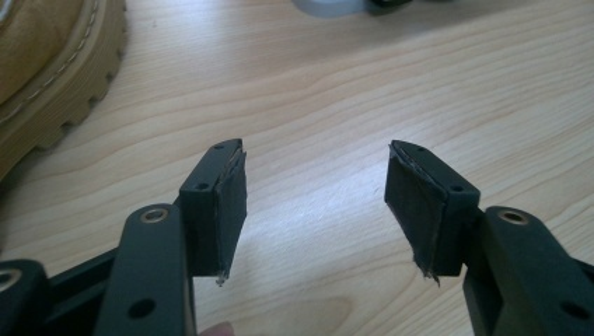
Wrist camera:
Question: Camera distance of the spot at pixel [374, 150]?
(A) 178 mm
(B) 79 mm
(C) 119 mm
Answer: A

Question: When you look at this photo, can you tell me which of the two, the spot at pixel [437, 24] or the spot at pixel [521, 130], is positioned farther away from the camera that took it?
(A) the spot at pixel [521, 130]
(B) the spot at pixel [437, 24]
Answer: B

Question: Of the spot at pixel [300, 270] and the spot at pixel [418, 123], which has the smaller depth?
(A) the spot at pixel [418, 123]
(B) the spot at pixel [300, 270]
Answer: B

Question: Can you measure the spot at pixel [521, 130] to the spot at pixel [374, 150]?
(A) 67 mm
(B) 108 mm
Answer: B

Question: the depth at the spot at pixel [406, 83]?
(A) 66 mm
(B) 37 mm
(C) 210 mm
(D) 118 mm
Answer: C

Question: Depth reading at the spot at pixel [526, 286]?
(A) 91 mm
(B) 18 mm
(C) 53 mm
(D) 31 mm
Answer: C

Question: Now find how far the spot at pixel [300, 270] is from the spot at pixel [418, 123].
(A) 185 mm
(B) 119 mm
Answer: B

